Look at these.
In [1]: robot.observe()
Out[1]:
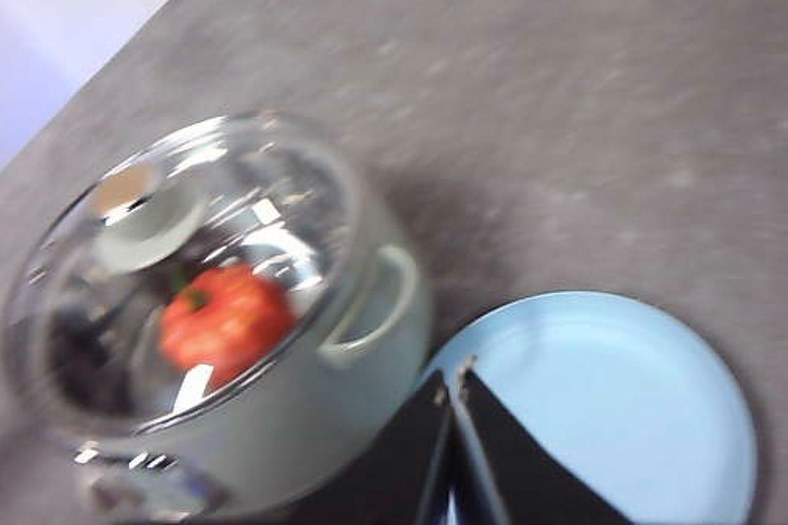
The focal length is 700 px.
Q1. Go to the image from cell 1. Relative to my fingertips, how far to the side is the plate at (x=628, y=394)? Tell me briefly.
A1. Looks like 4.2 in right.

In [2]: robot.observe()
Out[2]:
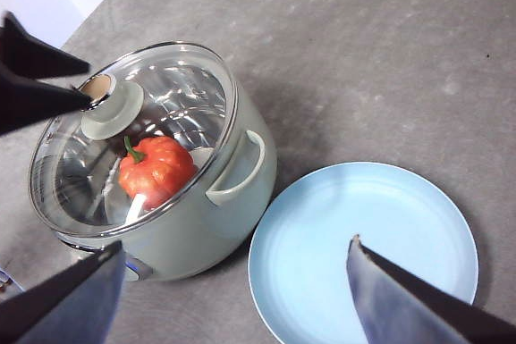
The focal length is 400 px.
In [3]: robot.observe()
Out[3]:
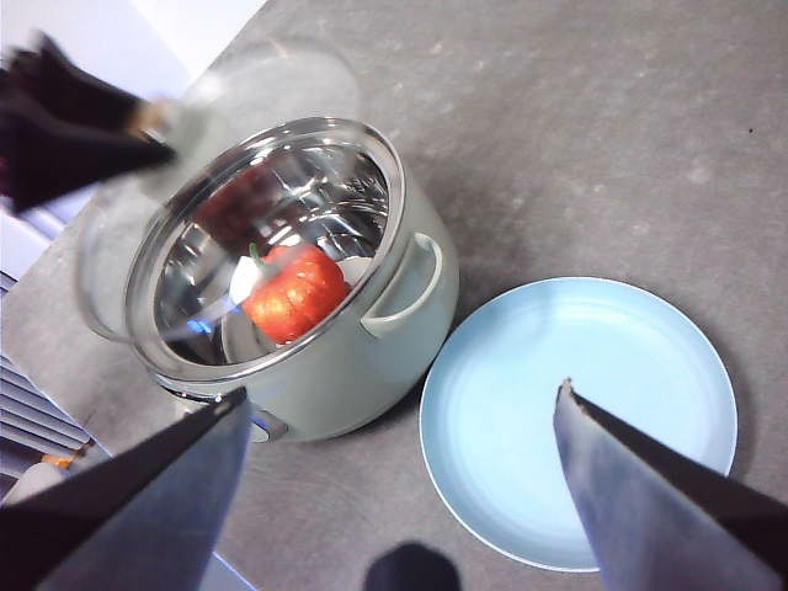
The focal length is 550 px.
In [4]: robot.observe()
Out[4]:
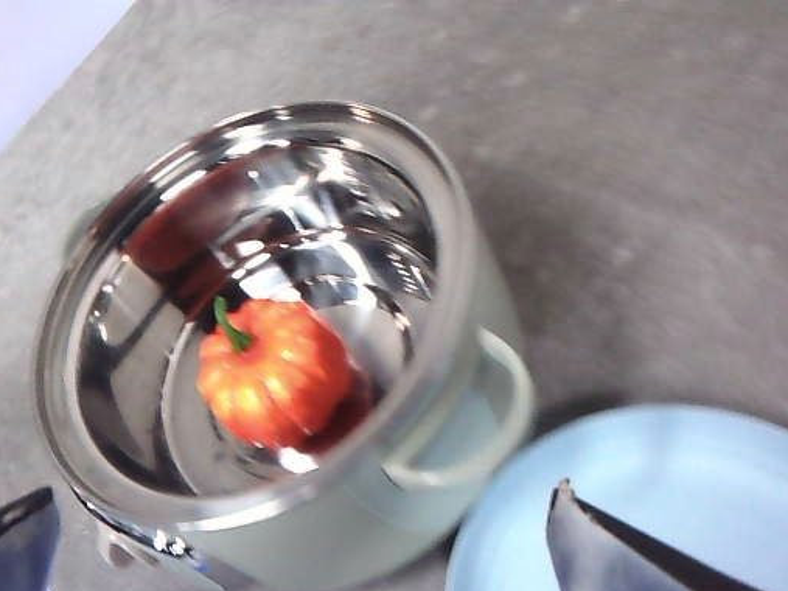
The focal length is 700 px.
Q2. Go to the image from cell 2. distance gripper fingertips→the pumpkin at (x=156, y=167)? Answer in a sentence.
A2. The fingertips are 11.6 in from the pumpkin at (x=156, y=167).

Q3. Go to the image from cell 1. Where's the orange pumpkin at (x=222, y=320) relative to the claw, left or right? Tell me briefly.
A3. Left!

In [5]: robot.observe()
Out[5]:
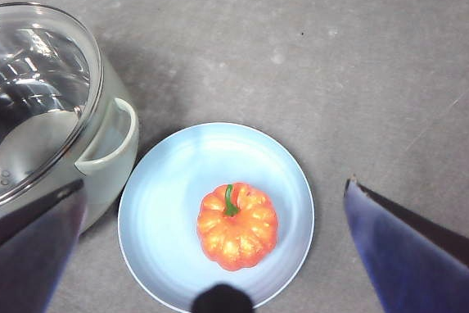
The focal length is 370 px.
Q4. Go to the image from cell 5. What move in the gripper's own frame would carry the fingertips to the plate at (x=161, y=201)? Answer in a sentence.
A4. 2.4 in left, 6.4 in down and 9.2 in forward to get there.

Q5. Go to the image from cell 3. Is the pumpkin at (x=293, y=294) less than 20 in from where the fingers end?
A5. yep

